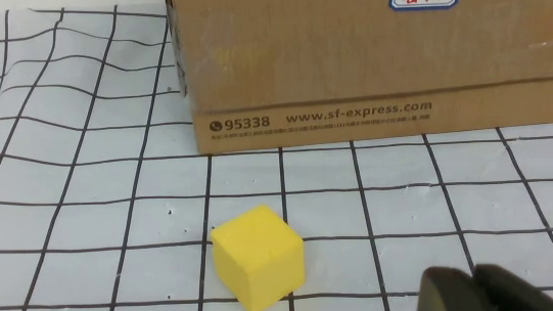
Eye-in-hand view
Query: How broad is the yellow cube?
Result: 2 inches
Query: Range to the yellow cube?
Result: 12 inches
